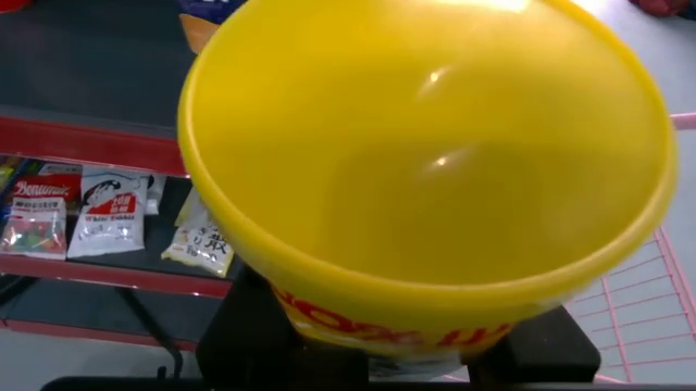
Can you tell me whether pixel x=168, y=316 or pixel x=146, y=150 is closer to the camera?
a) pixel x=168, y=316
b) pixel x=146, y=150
b
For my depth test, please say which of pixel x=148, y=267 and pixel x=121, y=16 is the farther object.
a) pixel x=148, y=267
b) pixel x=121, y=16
a
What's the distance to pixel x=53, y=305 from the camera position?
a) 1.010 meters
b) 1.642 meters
a
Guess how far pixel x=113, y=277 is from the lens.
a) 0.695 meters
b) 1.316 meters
a
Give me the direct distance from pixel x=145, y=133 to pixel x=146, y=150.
0.017 meters
